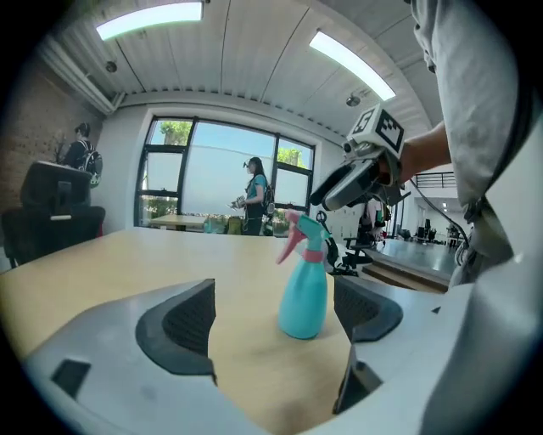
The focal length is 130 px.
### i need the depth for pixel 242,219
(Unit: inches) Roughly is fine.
87 in.

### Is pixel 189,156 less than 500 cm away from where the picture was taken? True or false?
True.

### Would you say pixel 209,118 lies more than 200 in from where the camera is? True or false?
False.

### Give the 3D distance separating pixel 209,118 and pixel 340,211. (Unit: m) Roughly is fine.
3.03 m.

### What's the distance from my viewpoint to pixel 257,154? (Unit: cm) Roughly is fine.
239 cm.

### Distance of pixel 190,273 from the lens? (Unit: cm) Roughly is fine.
33 cm.

